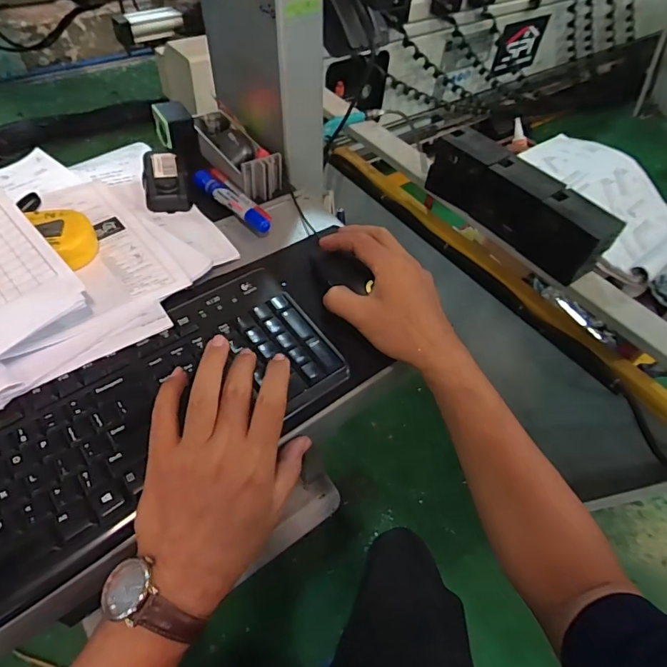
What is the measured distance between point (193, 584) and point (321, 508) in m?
1.031

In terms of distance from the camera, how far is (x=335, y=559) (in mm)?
1314

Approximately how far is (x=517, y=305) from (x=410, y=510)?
0.739 m

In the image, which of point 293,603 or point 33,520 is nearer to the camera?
point 33,520

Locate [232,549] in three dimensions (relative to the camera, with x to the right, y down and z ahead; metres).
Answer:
(-0.066, 0.141, 0.302)

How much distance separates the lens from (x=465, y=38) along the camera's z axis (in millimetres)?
2233

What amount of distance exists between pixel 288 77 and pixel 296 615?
126.7cm

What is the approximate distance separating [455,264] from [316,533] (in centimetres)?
85.8

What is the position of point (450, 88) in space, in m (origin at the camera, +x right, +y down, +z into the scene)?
(0.602, -1.261, 2.382)

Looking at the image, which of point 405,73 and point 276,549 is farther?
point 405,73

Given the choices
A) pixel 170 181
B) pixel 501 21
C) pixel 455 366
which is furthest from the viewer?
pixel 501 21

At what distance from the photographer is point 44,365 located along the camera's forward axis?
366 mm

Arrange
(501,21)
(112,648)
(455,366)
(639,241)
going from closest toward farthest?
1. (112,648)
2. (455,366)
3. (639,241)
4. (501,21)

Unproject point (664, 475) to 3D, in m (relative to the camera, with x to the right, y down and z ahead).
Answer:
(0.724, 0.310, 1.011)

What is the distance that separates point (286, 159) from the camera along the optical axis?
0.590 meters

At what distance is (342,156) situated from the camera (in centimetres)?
152.5

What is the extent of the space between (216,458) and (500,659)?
4.579 ft

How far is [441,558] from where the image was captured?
1.410m

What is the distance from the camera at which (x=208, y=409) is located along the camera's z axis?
1.059ft

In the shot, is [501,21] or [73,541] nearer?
[73,541]

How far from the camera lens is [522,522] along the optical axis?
39.7 cm

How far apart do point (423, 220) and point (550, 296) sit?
0.436 m

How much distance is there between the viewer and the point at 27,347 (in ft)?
1.214
